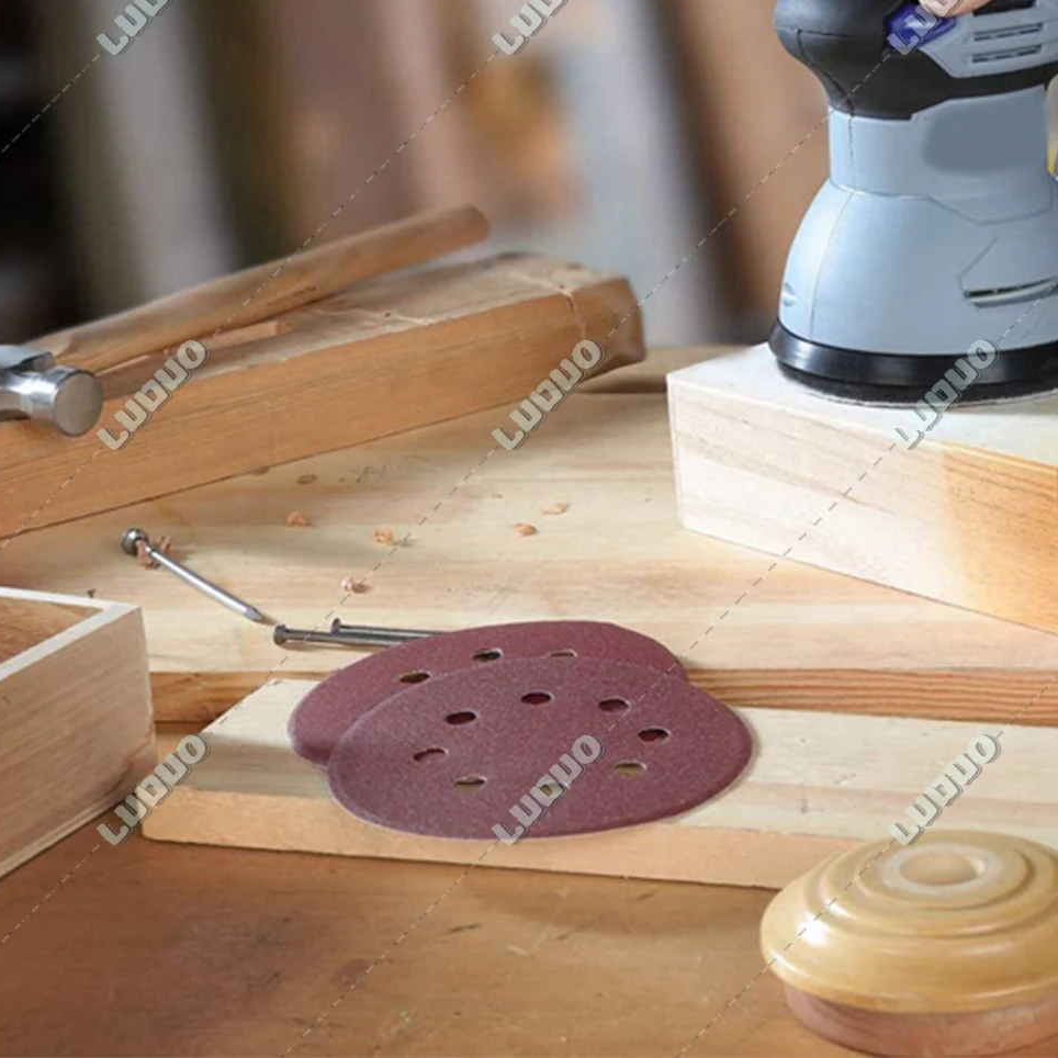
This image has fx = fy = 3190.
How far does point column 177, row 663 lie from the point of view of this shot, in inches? The depth of point column 177, row 663 is 41.7 in.
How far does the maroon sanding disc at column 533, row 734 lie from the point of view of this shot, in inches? The depth of the maroon sanding disc at column 533, row 734 is 37.9 in.
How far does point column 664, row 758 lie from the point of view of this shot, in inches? The depth of point column 664, row 758 is 37.5 in.
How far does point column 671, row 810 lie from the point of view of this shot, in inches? The depth of point column 671, row 810 is 36.3 in.
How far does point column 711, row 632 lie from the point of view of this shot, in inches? The depth of point column 711, row 632 is 41.9 in.
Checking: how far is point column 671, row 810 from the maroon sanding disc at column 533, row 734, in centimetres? The Euclidean distance from point column 671, row 810 to the maroon sanding disc at column 533, row 734 measures 6.1 cm.
